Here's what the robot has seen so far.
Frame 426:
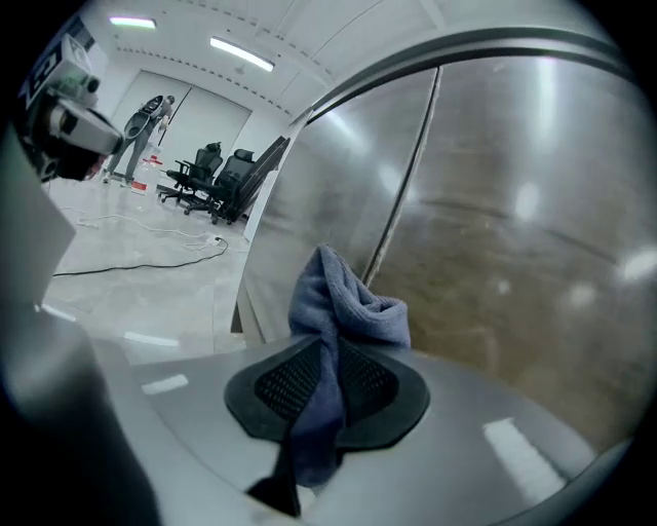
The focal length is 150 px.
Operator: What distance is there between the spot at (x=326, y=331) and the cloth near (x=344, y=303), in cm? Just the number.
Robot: 2.4
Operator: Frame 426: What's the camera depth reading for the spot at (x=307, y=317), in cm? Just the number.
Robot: 10.7
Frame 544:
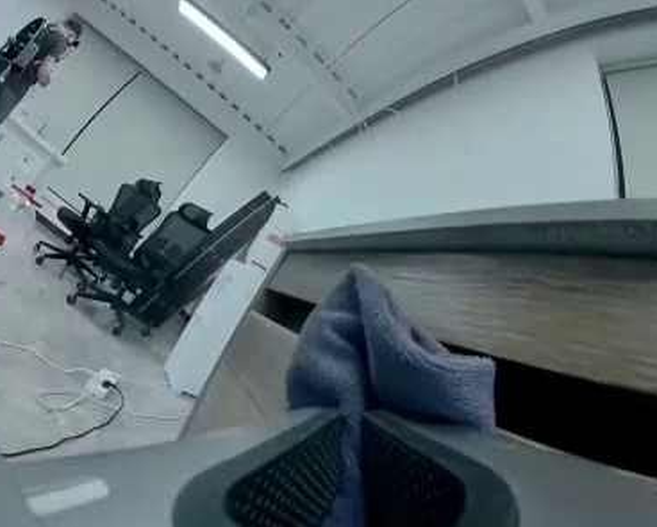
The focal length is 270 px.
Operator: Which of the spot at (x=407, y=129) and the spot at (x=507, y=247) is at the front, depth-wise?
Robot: spot at (x=507, y=247)
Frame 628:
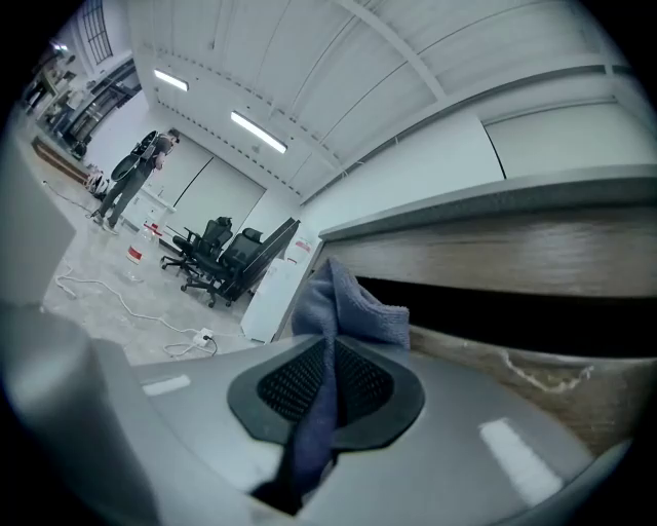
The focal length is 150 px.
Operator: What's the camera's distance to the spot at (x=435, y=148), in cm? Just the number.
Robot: 95.7
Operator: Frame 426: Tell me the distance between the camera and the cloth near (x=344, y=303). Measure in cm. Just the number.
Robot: 9.8
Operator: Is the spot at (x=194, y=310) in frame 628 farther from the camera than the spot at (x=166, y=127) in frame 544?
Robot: Nope.
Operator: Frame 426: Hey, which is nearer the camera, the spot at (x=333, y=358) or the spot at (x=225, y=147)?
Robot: spot at (x=333, y=358)
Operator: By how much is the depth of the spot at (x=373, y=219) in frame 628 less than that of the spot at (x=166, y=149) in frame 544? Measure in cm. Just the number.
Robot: 306.2
